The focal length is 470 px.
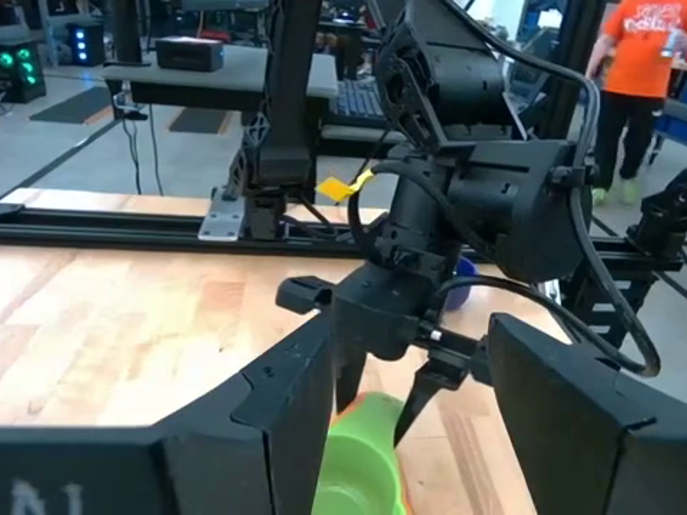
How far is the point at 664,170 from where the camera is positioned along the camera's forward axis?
3.757m

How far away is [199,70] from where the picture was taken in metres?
0.960

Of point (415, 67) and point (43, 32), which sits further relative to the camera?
point (43, 32)

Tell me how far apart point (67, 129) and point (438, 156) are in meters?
4.190

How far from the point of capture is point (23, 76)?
421.7cm

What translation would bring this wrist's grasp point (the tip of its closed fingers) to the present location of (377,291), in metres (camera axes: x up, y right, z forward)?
(0.000, 0.004, 0.170)

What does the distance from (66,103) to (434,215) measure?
16.571ft

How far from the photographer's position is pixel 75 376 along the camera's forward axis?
412 millimetres

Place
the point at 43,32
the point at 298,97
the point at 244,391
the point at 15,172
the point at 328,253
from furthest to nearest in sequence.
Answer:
the point at 43,32 > the point at 15,172 > the point at 328,253 > the point at 298,97 > the point at 244,391

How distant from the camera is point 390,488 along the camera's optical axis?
0.858ft

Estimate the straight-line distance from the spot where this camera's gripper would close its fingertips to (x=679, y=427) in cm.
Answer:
5.9

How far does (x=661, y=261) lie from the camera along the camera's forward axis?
68.5 cm

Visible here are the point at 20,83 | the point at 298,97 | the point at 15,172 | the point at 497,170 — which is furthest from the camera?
the point at 20,83

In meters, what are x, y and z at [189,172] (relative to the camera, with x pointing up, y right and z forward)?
(0.548, -0.988, 3.048)

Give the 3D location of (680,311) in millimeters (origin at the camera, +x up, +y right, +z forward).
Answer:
(-272, 1708, 2236)

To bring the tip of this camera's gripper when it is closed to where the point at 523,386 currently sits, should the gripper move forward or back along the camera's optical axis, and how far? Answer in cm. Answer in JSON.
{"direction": "back", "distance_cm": 2.5}

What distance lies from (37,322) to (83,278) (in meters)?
0.084

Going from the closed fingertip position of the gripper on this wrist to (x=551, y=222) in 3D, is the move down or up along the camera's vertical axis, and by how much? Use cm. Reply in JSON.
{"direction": "up", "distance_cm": 3.8}

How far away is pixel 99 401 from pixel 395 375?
25.8cm

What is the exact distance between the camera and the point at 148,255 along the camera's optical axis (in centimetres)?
59.8

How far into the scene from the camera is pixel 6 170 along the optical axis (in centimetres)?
289.3

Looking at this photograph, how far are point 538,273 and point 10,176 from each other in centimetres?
333.0

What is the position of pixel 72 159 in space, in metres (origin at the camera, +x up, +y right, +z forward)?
(0.657, -1.816, 3.197)

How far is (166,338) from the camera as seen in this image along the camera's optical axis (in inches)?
18.31

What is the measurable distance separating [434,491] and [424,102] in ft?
0.903

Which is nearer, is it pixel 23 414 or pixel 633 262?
pixel 23 414

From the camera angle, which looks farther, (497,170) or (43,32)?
(43,32)
